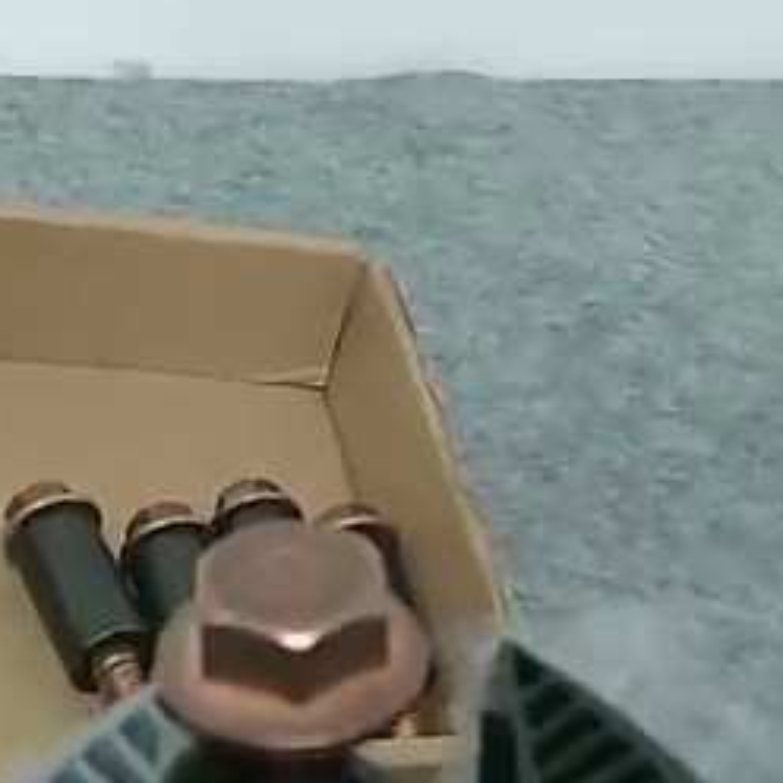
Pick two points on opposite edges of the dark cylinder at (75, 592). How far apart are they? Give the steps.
True span ≈ 1.8 cm
Edge pixels: (39, 611), (117, 571)
Span in pixels = √((117 − 39)² + (611 − 571)²) = 88 px
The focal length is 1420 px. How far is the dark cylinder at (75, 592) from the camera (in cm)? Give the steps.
Depth = focal length × true span / span in pixels = 1420 × 1.8 / 88 = 29.0 cm
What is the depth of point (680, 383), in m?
0.426
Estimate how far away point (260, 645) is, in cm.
10.9
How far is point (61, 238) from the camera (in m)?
0.345
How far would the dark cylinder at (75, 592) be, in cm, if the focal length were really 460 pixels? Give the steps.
Depth = focal length × true span / span in pixels = 460 × 1.8 / 88 = 9.4 cm
